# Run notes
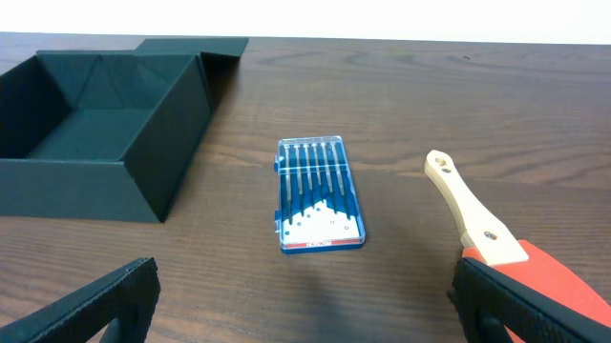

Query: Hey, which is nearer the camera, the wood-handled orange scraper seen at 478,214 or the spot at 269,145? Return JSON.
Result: {"result": "wood-handled orange scraper seen at 478,214"}
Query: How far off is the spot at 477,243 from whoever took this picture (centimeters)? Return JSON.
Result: {"result_cm": 23.9}
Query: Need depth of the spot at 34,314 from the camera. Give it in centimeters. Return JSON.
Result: {"result_cm": 6.2}
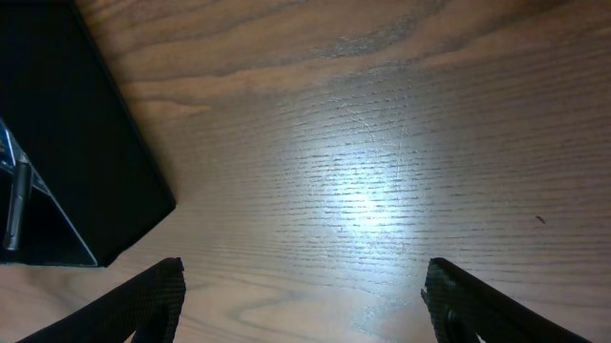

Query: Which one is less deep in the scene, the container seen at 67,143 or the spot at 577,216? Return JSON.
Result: {"result": "spot at 577,216"}
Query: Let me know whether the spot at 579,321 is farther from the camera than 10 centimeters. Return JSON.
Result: {"result": true}
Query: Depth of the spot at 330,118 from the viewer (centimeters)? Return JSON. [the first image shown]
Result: {"result_cm": 38.6}
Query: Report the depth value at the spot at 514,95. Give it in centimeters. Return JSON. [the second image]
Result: {"result_cm": 15.6}
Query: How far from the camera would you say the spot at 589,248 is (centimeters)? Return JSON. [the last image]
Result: {"result_cm": 17.7}
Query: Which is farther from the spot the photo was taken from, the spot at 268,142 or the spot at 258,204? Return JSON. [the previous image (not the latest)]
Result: {"result": "spot at 268,142"}
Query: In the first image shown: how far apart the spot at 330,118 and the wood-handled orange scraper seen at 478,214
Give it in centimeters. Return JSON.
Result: {"result_cm": 19.8}
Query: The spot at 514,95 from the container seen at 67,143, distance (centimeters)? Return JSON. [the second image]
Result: {"result_cm": 27.6}
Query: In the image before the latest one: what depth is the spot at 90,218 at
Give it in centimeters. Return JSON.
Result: {"result_cm": 28.2}
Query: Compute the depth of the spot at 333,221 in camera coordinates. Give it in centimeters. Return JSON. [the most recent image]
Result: {"result_cm": 23.2}
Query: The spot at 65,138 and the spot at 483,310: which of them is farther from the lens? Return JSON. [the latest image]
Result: {"result": "spot at 65,138"}
